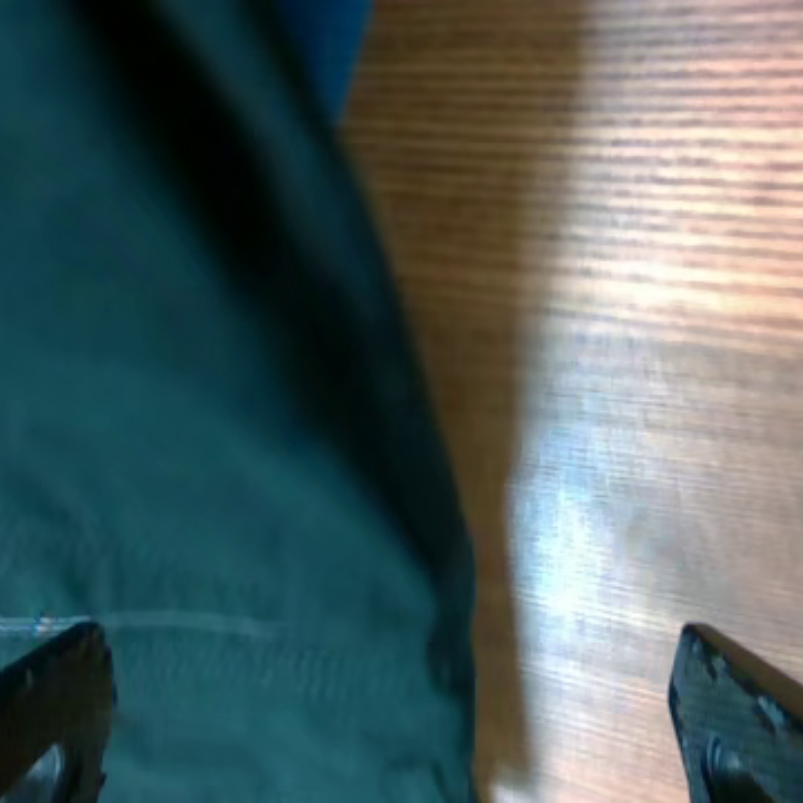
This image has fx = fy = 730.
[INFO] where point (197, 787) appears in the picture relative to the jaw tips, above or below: below
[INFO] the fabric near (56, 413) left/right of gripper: left
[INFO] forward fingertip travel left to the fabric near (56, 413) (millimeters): 104
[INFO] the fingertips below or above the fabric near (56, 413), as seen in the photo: below
